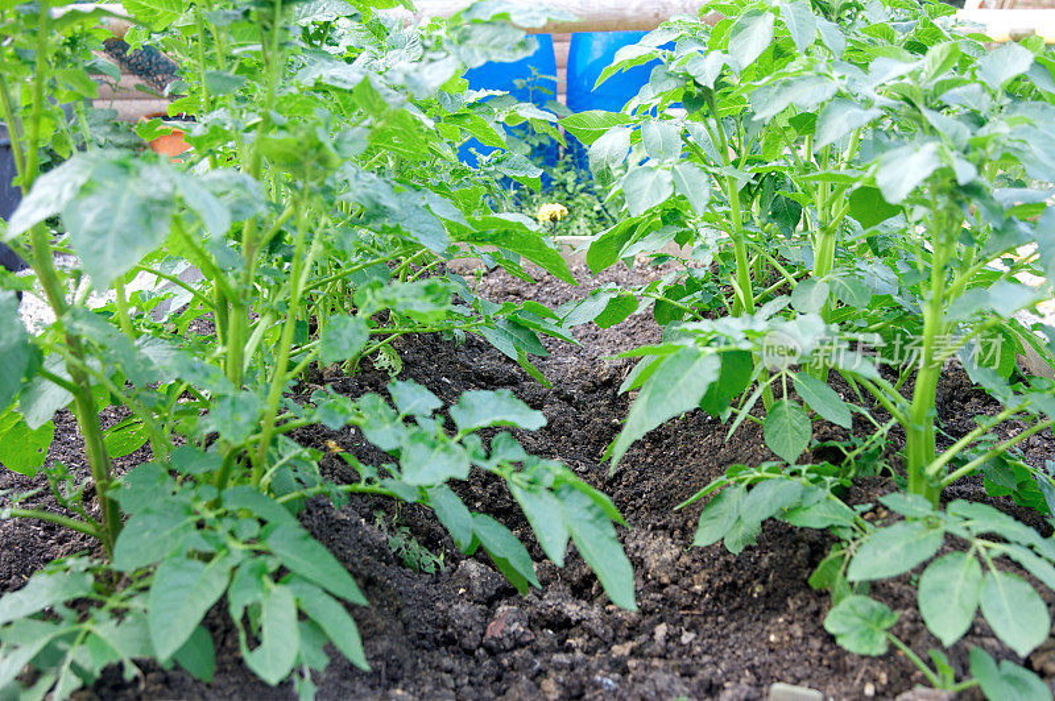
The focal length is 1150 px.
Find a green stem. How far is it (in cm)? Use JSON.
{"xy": [285, 340], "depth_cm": 108.2}
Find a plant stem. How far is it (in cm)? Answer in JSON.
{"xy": [929, 369], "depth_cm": 119.4}
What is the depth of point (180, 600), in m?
0.939
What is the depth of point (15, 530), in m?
1.398
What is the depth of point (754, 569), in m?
1.310
